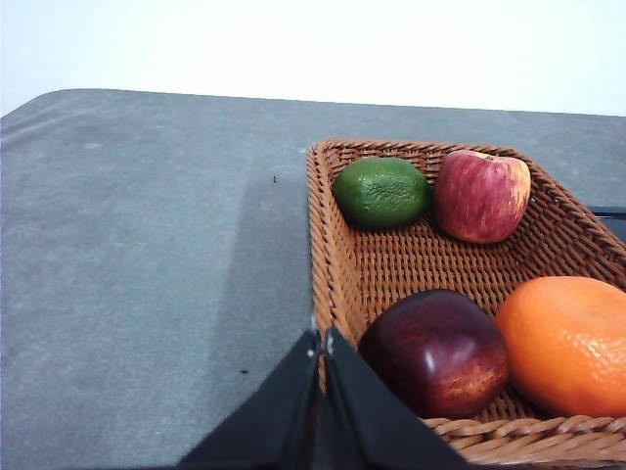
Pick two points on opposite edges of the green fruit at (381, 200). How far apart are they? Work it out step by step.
Actual span ≈ 5.5 cm
Opposite edges: (381, 158), (381, 226)
Apparent span = 226 − 158 = 68 px
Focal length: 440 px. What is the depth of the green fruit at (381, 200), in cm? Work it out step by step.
Distance from the camera = focal length × actual span ÷ apparent span = 440 × 5.5 ÷ 68 = 35.6 cm
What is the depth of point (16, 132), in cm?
52.4
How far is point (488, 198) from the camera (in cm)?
32.5
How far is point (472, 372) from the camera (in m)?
0.19
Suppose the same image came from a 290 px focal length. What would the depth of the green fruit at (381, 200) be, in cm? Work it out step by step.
Distance from the camera = focal length × actual span ÷ apparent span = 290 × 5.5 ÷ 68 = 23.5 cm
